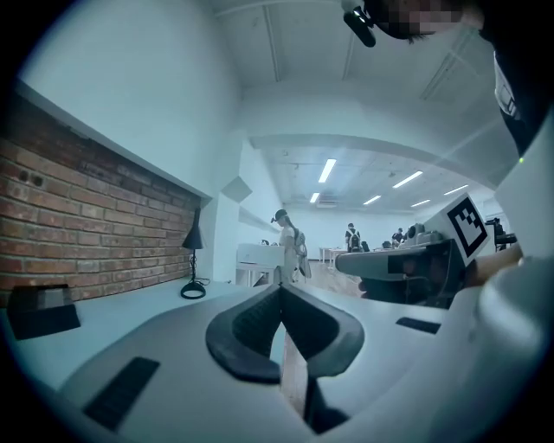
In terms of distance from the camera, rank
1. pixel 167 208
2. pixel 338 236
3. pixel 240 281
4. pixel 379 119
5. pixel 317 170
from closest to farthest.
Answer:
pixel 167 208, pixel 379 119, pixel 240 281, pixel 317 170, pixel 338 236

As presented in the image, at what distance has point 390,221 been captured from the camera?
14.286ft

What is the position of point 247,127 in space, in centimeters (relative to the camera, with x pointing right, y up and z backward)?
(-34.5, 100.9, -125.7)

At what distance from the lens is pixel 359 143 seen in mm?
1163

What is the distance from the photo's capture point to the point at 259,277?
2780 millimetres

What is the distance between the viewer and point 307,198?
4.950 metres

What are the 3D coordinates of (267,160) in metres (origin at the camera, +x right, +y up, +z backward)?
(-0.276, 1.422, -3.028)

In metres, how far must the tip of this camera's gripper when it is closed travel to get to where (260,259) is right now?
1.599

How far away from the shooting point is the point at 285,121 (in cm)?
120.5

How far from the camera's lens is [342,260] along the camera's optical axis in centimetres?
14.5

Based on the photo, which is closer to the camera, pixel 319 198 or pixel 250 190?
pixel 250 190

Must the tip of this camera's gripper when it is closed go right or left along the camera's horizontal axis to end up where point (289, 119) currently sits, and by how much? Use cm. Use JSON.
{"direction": "right", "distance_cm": 11.1}

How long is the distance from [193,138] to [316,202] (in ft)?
15.179

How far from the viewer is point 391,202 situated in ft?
13.410

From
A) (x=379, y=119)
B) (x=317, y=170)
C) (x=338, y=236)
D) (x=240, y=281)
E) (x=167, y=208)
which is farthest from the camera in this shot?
(x=338, y=236)

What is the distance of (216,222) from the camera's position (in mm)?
1029

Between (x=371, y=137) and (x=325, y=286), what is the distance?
2947mm

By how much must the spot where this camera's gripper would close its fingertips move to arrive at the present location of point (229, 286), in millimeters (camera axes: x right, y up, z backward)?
(-346, -422, -711)

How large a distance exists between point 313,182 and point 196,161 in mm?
3814

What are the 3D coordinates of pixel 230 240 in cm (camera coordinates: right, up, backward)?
(-47.5, -22.2, -125.1)

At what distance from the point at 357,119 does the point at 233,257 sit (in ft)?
6.596

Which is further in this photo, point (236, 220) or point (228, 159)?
point (236, 220)

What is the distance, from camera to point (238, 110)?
1324 millimetres

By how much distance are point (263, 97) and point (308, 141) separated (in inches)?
34.72

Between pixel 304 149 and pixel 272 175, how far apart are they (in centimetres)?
124.7

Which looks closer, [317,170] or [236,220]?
[236,220]

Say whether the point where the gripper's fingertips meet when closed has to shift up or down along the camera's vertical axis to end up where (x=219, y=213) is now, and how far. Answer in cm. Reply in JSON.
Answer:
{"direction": "up", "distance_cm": 10.0}
